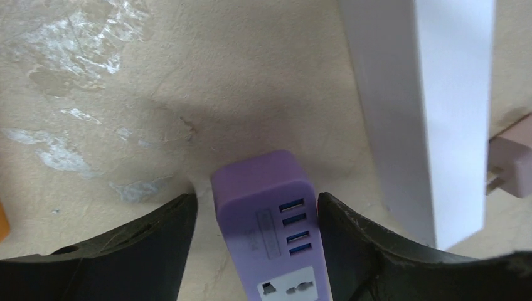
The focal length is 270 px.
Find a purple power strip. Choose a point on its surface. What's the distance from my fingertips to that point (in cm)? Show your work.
Where the fingertips would meet: pixel (255, 198), depth: about 14.8 cm
Purple power strip: pixel (263, 189), depth: about 12.3 cm
Ahead = object depth - fingertip depth = 12.3 - 14.8 = -2.5 cm
Right of the fingertips: about 0.5 cm
Down from the fingertips: about -0.8 cm
Distance = sqrt(ahead^2 + right^2 + down^2) = sqrt((-2.5)^2 + 0.5^2 + (-0.8)^2) = 2.7 cm
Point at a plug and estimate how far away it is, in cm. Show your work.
Location: (510, 144)
Opposite edges: (509, 127), (509, 192)
Size in the image = 192 - 127 = 65 px
Physical size: about 4.6 cm
Depth = focal length * physical size / size in the image = 270 * 4.6 / 65 = 19.1 cm
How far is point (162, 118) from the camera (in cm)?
12.8
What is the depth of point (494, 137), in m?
0.19
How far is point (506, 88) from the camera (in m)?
0.17
